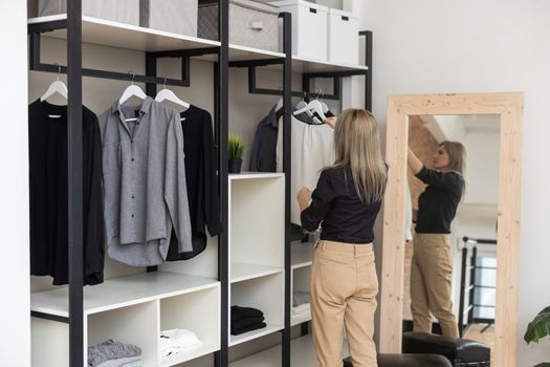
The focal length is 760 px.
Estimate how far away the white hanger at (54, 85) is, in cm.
311.7
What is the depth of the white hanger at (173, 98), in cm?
356.6
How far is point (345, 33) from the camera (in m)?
4.617
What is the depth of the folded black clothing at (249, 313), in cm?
408.6
